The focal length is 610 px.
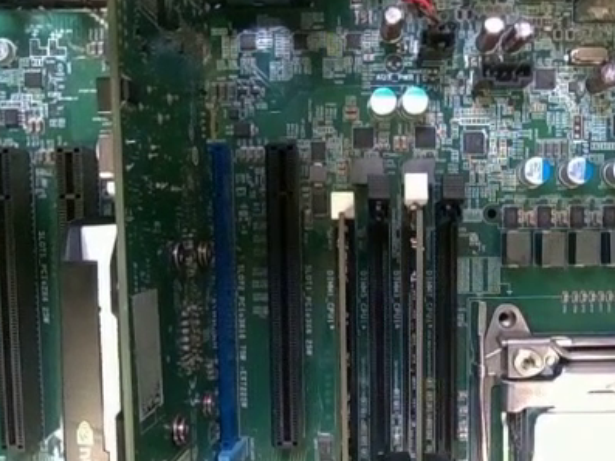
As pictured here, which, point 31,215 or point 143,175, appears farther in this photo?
point 31,215

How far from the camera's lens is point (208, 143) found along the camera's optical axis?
17.9 cm

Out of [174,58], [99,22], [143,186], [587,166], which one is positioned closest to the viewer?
[143,186]

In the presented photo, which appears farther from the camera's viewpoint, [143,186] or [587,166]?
[587,166]

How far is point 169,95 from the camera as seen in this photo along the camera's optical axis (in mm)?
146

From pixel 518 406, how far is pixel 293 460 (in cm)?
7.1

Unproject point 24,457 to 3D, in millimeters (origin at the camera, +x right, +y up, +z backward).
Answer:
(-89, -71, -193)

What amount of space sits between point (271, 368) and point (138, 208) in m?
0.08

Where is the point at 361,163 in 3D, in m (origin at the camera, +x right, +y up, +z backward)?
(0.017, 0.020, -0.185)

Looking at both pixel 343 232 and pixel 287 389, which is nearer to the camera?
pixel 343 232

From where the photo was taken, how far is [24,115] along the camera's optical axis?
19.6cm

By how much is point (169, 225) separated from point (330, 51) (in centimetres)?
7.9

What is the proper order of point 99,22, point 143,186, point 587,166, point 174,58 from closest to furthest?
point 143,186 → point 174,58 → point 587,166 → point 99,22

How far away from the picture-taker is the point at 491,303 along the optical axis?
181 mm

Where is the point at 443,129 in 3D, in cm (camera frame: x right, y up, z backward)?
(4.1, 3.1, -18.5)

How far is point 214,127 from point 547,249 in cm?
10.6

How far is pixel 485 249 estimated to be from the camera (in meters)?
0.18

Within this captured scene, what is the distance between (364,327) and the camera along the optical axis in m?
0.18

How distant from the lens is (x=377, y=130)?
18.6 centimetres

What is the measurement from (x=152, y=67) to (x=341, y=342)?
0.259 ft

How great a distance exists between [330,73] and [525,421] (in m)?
0.12

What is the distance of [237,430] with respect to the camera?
0.613 feet

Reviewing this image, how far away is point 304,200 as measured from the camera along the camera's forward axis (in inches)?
7.38
